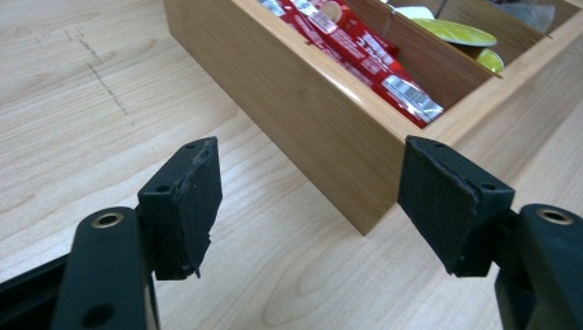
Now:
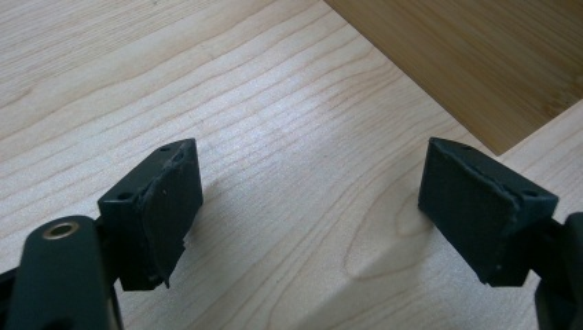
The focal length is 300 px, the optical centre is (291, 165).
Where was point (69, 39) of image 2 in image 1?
[65, 152]
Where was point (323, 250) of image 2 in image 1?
[250, 307]
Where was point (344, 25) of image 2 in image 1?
[269, 143]
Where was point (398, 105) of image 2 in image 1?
[302, 202]
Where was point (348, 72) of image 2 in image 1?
[271, 178]
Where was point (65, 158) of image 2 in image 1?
[62, 249]
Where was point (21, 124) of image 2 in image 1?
[26, 223]
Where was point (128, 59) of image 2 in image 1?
[112, 169]
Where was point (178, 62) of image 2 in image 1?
[150, 172]
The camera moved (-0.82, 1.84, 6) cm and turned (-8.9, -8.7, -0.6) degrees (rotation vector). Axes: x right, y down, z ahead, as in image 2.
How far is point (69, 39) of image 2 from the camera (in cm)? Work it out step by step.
Same point in image 1: (65, 152)
Lens distortion: small
Without the rotation = (65, 152) rotated by (8.9, 8.7, 0.6) degrees = (127, 106)
Disparity in y = 106 - 39 = 67 px
Pixels from centre = 106 - 165 = -59 px
Depth = (focal length * move down - pixels from centre * move ahead) / disparity = (300 * 1.84 - (-59) * 6) / 67 = (552 - (-354)) / 67 = 906 / 67 = 13.5 cm
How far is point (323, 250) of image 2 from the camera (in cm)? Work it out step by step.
Same point in image 1: (250, 307)
Lens distortion: small
Without the rotation = (250, 307) rotated by (8.9, 8.7, 0.6) degrees = (296, 252)
Disparity in x = 296 - 323 = -27 px
Pixels from centre = 296 - 291 = 5 px
Depth = (focal length * move right - pixels from centre * move ahead) / disparity = (300 * (-0.82) - 5 * 6) / (-27) = (-246 - 30) / (-27) = -276 / (-27) = 10.2 cm
